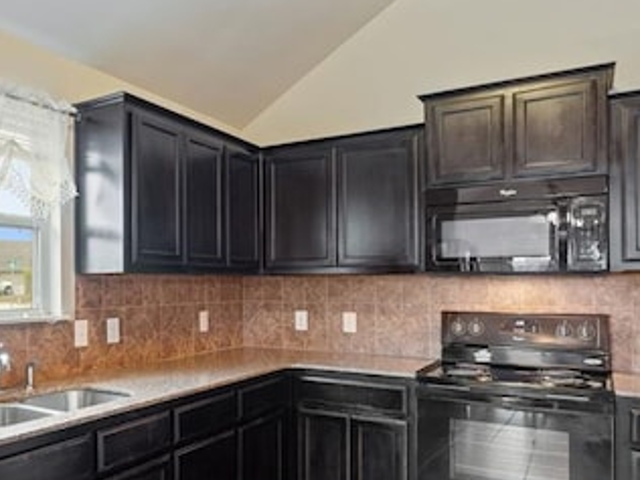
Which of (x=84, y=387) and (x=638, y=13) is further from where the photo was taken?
(x=638, y=13)

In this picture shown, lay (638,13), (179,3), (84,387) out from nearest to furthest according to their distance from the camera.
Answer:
(84,387) < (179,3) < (638,13)

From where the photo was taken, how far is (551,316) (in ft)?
11.6

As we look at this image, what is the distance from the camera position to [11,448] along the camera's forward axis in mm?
1683

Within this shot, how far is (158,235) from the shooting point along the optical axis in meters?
3.00

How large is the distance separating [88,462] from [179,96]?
2.42 m

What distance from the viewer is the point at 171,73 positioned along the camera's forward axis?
11.3 ft

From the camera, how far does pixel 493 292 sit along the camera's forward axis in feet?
12.4

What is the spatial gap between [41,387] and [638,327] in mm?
3053

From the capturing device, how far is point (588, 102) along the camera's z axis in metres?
3.28

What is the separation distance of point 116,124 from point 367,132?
1.58 m

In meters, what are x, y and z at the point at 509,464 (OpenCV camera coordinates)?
(0.87, 1.08, 3.02)

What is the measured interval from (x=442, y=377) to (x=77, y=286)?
192 centimetres

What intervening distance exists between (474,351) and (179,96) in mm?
2333

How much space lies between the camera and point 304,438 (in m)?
3.42

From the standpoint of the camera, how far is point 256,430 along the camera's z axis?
311cm

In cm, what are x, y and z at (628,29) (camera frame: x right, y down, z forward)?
(155, -108, 361)

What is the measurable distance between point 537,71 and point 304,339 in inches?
84.2

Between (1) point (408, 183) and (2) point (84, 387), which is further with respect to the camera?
(1) point (408, 183)

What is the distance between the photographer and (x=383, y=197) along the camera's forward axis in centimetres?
374

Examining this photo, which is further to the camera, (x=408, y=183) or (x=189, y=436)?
(x=408, y=183)

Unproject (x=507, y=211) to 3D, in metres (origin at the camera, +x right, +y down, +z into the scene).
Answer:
(0.93, -0.13, 3.38)

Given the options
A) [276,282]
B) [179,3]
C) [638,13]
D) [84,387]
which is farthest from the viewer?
[276,282]
